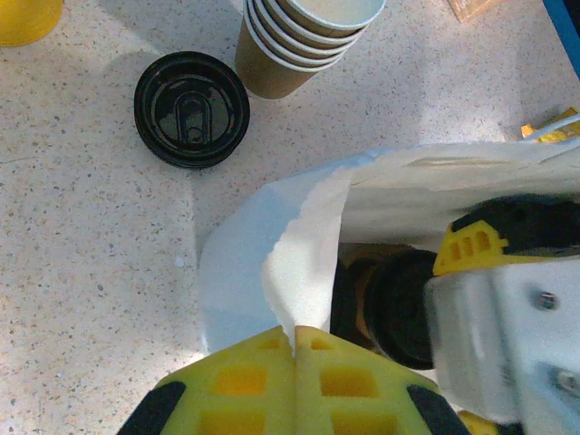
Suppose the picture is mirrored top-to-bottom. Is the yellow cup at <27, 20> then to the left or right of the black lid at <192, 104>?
left

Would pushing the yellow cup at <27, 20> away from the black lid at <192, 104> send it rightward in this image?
no

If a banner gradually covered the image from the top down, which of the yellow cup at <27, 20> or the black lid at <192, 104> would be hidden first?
the yellow cup

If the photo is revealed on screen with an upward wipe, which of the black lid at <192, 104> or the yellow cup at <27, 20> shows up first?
the black lid

